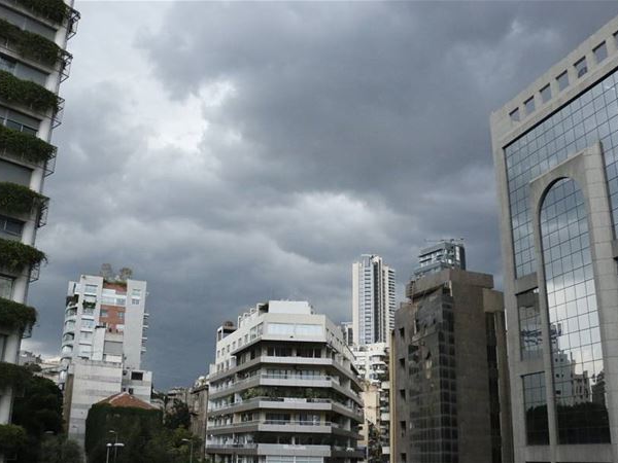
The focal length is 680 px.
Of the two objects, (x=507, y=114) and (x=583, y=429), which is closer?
(x=583, y=429)

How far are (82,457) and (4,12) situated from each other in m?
51.7

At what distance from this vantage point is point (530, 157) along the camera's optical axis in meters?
57.3

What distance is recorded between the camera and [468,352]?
70893 mm

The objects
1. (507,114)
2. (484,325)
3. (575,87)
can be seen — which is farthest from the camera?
(484,325)

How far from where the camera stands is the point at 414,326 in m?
76.7

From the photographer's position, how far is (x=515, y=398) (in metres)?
53.8

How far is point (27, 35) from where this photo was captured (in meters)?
42.9

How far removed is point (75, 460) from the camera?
60.9 m

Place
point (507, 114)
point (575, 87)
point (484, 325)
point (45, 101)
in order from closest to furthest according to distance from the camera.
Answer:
1. point (45, 101)
2. point (575, 87)
3. point (507, 114)
4. point (484, 325)

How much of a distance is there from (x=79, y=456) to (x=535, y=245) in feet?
149

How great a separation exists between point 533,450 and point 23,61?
44917 millimetres

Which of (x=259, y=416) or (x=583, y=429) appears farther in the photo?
(x=259, y=416)

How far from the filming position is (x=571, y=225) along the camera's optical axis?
50351 mm

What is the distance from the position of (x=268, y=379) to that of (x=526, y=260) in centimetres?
3475

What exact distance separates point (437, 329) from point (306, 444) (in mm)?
19499

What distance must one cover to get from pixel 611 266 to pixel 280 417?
42.6 metres

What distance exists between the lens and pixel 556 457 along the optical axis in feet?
159

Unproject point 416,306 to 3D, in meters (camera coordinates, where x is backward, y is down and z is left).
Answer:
(-77.17, 8.34, -11.97)

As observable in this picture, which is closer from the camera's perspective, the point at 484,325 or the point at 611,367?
the point at 611,367

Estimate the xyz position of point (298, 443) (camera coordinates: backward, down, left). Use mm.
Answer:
(-75862, 23578, 1222)

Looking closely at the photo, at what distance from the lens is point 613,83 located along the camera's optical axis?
48.6m

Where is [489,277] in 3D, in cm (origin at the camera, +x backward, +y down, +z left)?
(-7692, 508, -1995)
